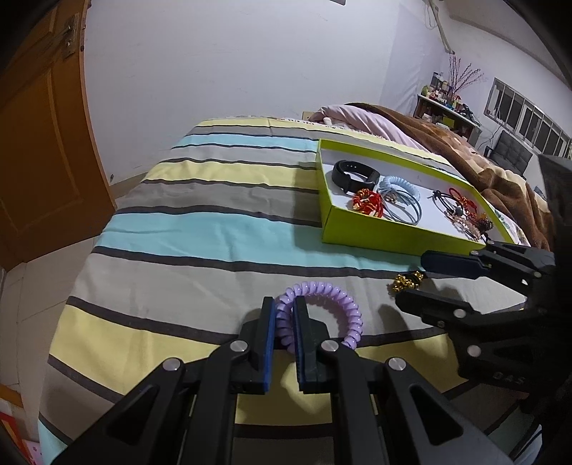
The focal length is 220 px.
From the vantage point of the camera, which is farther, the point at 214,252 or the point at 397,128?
the point at 397,128

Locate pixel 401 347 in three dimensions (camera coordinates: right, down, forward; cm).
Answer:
(7.6, 6.5, 11.5)

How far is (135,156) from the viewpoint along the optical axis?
91.4 centimetres

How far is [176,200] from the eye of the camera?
183 millimetres

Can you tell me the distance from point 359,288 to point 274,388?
0.282ft

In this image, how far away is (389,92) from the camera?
1420mm

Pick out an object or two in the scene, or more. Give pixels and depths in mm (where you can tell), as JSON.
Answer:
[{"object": "lime-green tray", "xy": [375, 238], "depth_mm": 159}, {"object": "brown blanket", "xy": [465, 161]}, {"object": "purple coil hair tie", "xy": [334, 304]}, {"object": "striped bedspread", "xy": [200, 229], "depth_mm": 163}]

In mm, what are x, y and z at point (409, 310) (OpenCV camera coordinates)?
(83, 42, 123)

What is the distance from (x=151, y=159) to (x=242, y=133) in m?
0.981

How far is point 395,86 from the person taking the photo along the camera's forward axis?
139.0 centimetres

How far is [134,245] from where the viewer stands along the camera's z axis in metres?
0.145

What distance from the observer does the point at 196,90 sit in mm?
844

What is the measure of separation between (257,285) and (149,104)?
1.151 metres

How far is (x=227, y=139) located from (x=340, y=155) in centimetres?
16.6

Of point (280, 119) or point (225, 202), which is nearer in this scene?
point (225, 202)

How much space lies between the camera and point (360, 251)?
16.7 cm

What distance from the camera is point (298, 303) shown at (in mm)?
110

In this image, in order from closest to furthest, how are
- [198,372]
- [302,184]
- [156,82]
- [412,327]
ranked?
[198,372] < [412,327] < [302,184] < [156,82]
